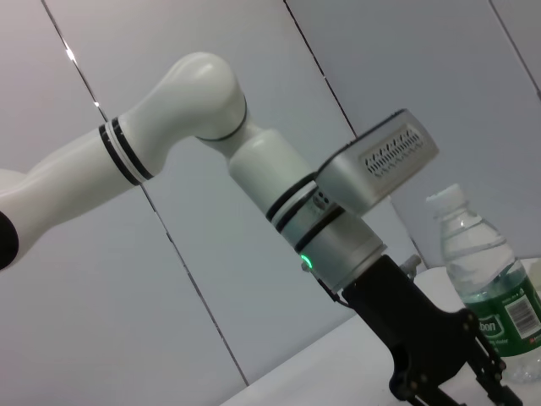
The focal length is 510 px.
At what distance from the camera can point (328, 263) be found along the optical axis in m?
0.400

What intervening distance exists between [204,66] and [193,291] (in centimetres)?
52.7

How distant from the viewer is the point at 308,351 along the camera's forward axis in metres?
0.858

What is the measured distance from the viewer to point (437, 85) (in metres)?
0.740

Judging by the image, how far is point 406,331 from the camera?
377 millimetres

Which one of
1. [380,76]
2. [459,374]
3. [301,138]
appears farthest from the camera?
[301,138]

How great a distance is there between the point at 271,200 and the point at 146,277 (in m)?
0.489

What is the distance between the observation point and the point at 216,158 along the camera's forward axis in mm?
907

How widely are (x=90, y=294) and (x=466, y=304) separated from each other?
0.593 meters

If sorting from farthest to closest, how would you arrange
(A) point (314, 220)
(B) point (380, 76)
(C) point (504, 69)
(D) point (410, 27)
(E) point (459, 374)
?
(B) point (380, 76) > (D) point (410, 27) > (C) point (504, 69) > (E) point (459, 374) > (A) point (314, 220)

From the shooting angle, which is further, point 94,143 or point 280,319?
point 280,319

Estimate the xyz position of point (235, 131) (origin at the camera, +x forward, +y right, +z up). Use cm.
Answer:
(43.8, -3.5, 6.2)

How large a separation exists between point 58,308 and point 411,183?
61.8 cm

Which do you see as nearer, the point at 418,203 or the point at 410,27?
the point at 410,27

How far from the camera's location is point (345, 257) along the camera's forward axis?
15.57 inches

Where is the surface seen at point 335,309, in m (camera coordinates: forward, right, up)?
(0.917, 0.105, -0.189)

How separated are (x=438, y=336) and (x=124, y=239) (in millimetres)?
601

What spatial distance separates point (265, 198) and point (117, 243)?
0.491 metres

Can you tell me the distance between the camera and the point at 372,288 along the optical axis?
0.390 metres

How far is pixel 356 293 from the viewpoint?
395 mm

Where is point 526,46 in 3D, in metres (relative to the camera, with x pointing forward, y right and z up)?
(0.592, 0.286, 0.181)

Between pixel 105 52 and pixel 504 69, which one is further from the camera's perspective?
pixel 105 52

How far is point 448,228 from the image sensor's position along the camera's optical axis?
1.452 ft
